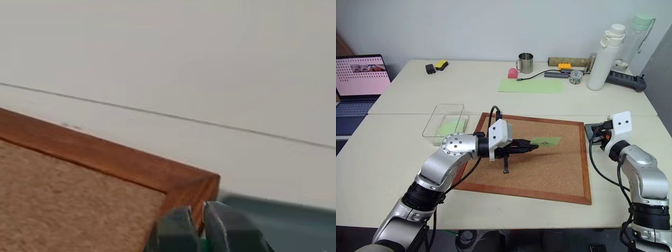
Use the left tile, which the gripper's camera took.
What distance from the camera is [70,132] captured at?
20.7cm

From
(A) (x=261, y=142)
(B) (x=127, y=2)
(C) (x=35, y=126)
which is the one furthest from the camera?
(B) (x=127, y=2)

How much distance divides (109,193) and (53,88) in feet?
0.33

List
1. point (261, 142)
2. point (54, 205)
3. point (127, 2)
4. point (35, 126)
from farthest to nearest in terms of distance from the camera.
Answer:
point (127, 2) → point (261, 142) → point (35, 126) → point (54, 205)

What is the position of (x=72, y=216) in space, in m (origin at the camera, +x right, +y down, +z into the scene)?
(-0.039, 0.037, 0.174)

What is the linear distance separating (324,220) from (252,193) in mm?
34

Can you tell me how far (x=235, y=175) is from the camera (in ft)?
0.69

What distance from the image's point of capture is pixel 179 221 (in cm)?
8.2

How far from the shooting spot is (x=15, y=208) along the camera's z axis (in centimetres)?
17.5

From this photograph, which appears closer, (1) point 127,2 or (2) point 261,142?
(2) point 261,142

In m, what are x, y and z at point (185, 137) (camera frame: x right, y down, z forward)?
(0.009, 0.006, 0.230)

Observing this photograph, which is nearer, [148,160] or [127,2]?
[148,160]

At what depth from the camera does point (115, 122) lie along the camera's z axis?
0.24 meters

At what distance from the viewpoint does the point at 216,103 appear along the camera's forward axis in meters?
0.26

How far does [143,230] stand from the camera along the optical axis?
17.0 cm

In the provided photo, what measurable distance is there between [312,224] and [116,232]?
84 millimetres

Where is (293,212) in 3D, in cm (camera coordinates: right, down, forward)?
(5.4, 3.7, 18.6)

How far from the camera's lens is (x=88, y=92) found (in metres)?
0.26

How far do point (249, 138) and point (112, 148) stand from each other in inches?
3.01

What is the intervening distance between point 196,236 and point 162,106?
0.18 meters

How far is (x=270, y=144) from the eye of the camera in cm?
23.1

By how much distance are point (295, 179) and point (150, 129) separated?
0.256ft

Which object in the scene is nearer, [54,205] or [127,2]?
[54,205]
